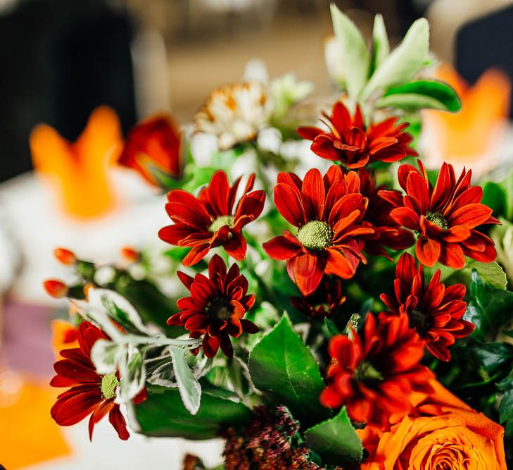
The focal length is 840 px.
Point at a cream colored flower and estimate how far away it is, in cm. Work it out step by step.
Pixel: (234, 113)
Edges: (195, 131), (267, 96)
Span in pixels = sqrt((267 - 195)^2 + (131 - 96)^2) = 80 px
Physical span: about 4.6 cm
Depth = focal length * physical span / span in pixels = 840 * 4.6 / 80 = 48.3 cm
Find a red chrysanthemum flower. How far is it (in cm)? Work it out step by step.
Pixel: (320, 225)
Edges: (310, 293), (333, 165)
Span in pixels = sqrt((333 - 310)^2 + (293 - 165)^2) = 130 px
Physical span: about 5.6 cm
Depth = focal length * physical span / span in pixels = 840 * 5.6 / 130 = 36.2 cm
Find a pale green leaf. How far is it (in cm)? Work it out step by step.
Pixel: (351, 51)
Edges: (334, 3), (361, 90)
Span in pixels = sqrt((361 - 334)^2 + (90 - 3)^2) = 91 px
Physical span: about 4.8 cm
Depth = focal length * physical span / span in pixels = 840 * 4.8 / 91 = 44.3 cm
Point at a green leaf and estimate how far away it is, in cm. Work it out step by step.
Pixel: (181, 421)
Edges: (135, 413), (250, 416)
Span in pixels = sqrt((250 - 135)^2 + (416 - 413)^2) = 115 px
Physical span: about 5.4 cm
Depth = focal length * physical span / span in pixels = 840 * 5.4 / 115 = 39.4 cm
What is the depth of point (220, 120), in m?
0.48
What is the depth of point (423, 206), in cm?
36.7
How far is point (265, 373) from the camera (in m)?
0.38
